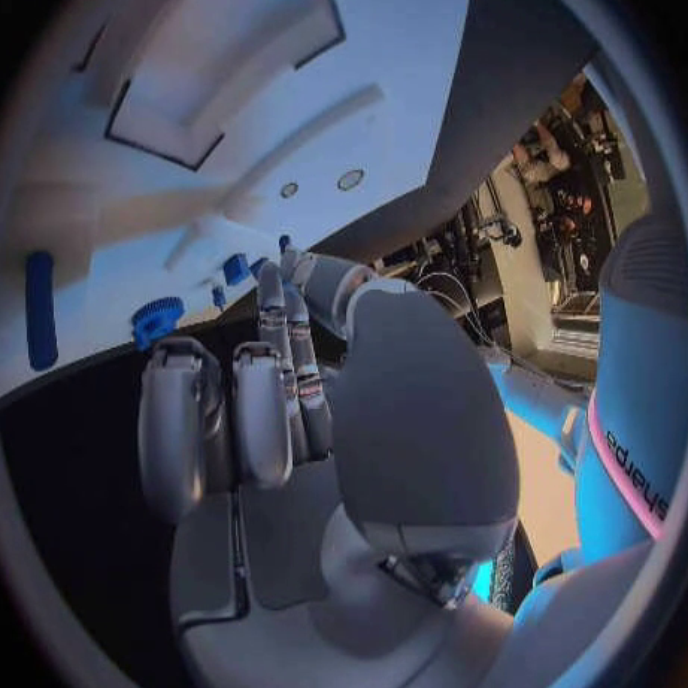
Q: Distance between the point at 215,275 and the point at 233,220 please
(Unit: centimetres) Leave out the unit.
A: 8.1
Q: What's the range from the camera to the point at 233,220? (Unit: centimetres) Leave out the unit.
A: 12.2
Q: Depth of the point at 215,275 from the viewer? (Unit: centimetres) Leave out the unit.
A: 18.1
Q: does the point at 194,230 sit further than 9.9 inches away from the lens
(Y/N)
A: N
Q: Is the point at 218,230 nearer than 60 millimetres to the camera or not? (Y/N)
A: N
